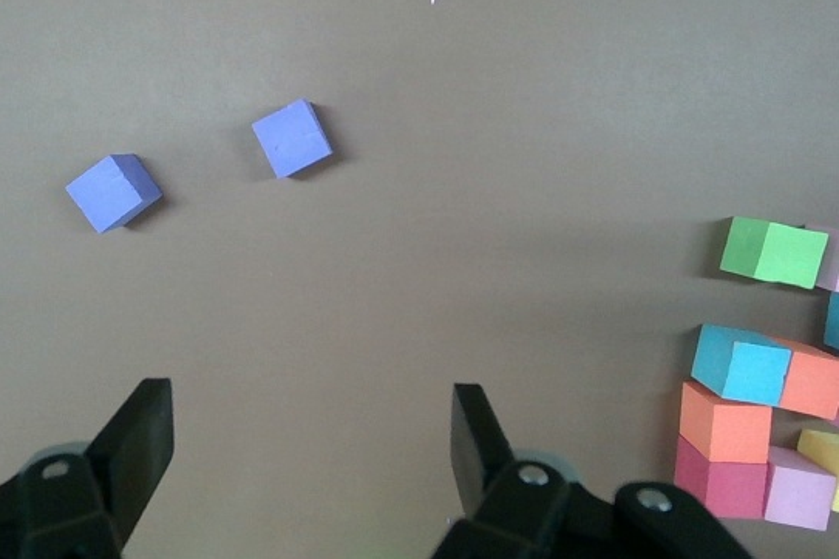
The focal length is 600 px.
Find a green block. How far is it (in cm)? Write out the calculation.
Pixel: (768, 252)
Opposite edges: (767, 280), (780, 224)
Span in pixels = √((780 − 767)² + (280 − 224)²) = 57 px
Real span ≈ 5.7 cm
Depth = focal length × real span ÷ span in pixels = 600 × 5.7 ÷ 57 = 60.0 cm
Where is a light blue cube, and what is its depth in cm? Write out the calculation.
Pixel: (116, 187)
Opposite edges: (83, 213), (144, 169)
Span in pixels = √((144 − 83)² + (213 − 169)²) = 75 px
Real span ≈ 7.7 cm
Depth = focal length × real span ÷ span in pixels = 600 × 7.7 ÷ 75 = 61.6 cm
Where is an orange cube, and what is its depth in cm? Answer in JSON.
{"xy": [731, 431], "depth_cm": 61.4}
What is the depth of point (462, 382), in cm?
67.7
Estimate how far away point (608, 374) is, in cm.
67.1
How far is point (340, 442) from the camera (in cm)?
68.7
